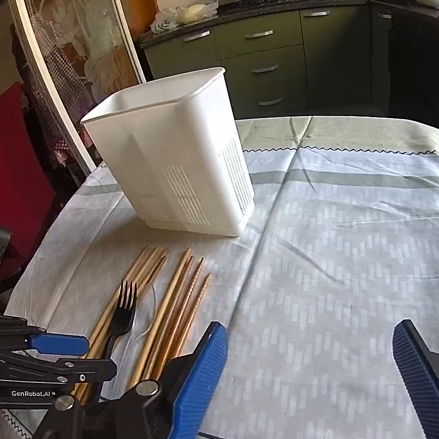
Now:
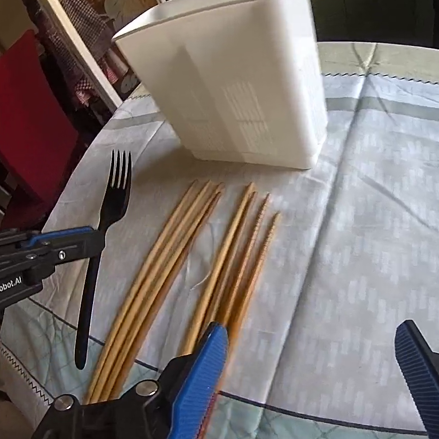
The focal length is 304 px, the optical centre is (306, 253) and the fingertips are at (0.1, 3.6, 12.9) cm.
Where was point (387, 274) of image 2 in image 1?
[296, 322]
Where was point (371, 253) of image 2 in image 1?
[283, 305]
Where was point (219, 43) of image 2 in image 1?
[156, 134]
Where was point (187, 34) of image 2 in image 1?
[134, 125]
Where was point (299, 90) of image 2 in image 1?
[220, 174]
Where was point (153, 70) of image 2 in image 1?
[111, 151]
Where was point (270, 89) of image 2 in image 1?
[197, 173]
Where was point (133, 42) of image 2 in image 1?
[96, 127]
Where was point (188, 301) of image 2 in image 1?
[134, 348]
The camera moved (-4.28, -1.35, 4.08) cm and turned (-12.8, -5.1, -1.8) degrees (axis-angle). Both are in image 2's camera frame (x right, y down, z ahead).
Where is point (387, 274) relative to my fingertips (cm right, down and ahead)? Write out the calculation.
Same point in image 1: (296, 322)
Lens distortion: small
Corrected for the turn = (296, 322) rotated by (12.8, 5.1, 1.8) degrees = (322, 253)
Parallax in x = 322 − 387 = -65 px
Pixels from centre = 322 − 306 = 16 px
Depth = (focal length × move right − pixels from centre × move ahead) / parallax = (304 × (-4.28) − 16 × 4.08) / (-65) = (-1301.12 − 65.28) / (-65) = -1366.4 / (-65) = 21.0 cm
Right of the camera = (x − centre x) × depth / focal length = (387 − 306) × 21.0 / 304 = 5.6 cm
Down from the camera = (y − centre y) × depth / focal length = (274 − 253) × 21.0 / 304 = 1.5 cm
From the fingertips = (right, down, depth) − fingertips = (5.6, 1.5, 21.0) − (0.1, 3.6, 12.9) = (5.5, -2.1, 8.1) cm
Between the fingers? no
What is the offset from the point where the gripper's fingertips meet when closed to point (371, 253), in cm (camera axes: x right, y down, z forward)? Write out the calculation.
Same point in image 1: (283, 305)
Lens distortion: small
Corrected for the turn = (283, 305) rotated by (12.8, 5.1, 1.8) degrees = (310, 236)
Parallax in x = 310 − 371 = -61 px
Pixels from centre = 310 − 306 = 4 px
Depth = (focal length × move right − pixels from centre × move ahead) / parallax = (304 × (-4.28) − 4 × 4.08) / (-61) = (-1301.12 − 16.32) / (-61) = -1317.44 / (-61) = 21.6 cm
Right of the camera = (x − centre x) × depth / focal length = (371 − 306) × 21.6 / 304 = 4.6 cm
Down from the camera = (y − centre y) × depth / focal length = (253 − 253) × 21.6 / 304 = 0.0 cm
From the fingertips = (right, down, depth) − fingertips = (4.6, 0.0, 21.6) − (0.1, 3.6, 12.9) = (4.5, -3.6, 8.7) cm
Between the fingers? no
